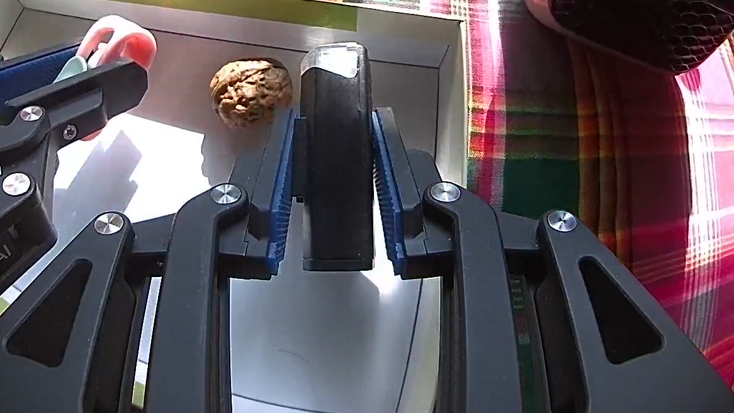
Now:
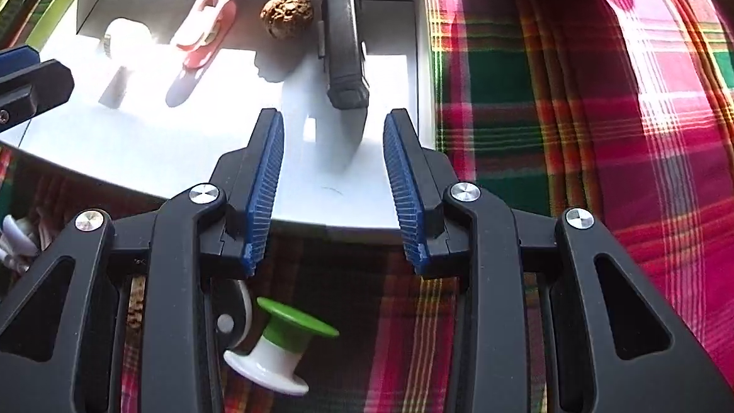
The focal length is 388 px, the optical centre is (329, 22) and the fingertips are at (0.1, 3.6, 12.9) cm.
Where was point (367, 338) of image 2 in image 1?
out of view
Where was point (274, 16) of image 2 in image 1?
[223, 97]
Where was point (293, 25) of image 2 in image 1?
[251, 115]
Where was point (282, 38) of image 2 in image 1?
[235, 126]
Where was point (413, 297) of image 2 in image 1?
out of view
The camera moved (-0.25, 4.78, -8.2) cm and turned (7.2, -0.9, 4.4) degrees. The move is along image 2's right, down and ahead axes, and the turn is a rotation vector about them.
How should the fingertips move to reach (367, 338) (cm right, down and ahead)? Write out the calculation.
Same point in image 1: out of view, so can't triangulate
Depth by eye ≈ 11.6 cm
Right of the camera ≈ 1.5 cm
Down from the camera ≈ 12.6 cm
Offset = (right, down, depth) - fingertips = (1.5, 12.6, 11.6) - (0.1, 3.6, 12.9) = (1.4, 9.0, -1.3) cm
Between the fingers? no
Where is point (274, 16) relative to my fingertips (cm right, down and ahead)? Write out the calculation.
Same point in image 1: (223, 97)
Lens distortion: small
With the camera's turn undone = (223, 97) rotated by (-7.2, 0.9, -4.4) degrees = (234, 157)
Shift in y = 157 - 16 = 141 px
Pixels from centre = 157 - 22 = 135 px
Depth = (focal length · move down - pixels from centre · move ahead) / shift = (388 · 4.78 - 135 · (-8.2)) / 141 = (1854.64 - (-1107)) / 141 = 2961.64 / 141 = 21.0 cm
Right of the camera = (x - centre x) · depth / focal length = (274 - 329) · 21.0 / 388 = -3.0 cm
Down from the camera = (y - centre y) · depth / focal length = (16 - 22) · 21.0 / 388 = -0.3 cm
Offset = (right, down, depth) - fingertips = (-3.0, -0.3, 21.0) - (0.1, 3.6, 12.9) = (-3.1, -3.9, 8.1) cm
Between the fingers? no
